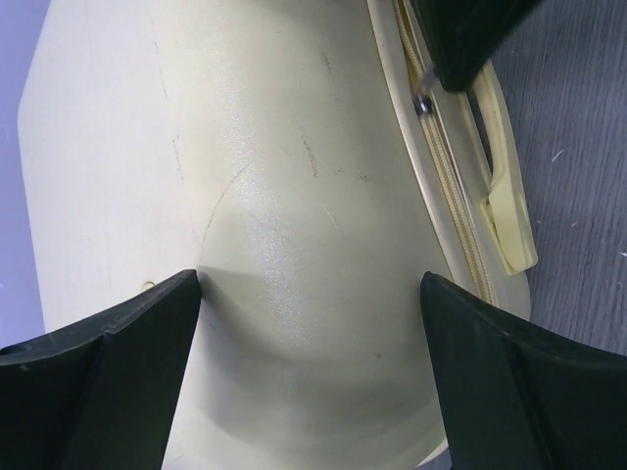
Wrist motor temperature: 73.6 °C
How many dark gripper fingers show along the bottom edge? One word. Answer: Two
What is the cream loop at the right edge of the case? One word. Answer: Handle
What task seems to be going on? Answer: Working a suitcase zipper
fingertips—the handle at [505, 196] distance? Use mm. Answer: 131 mm
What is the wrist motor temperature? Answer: The wrist motor temperature is 73.6 °C.
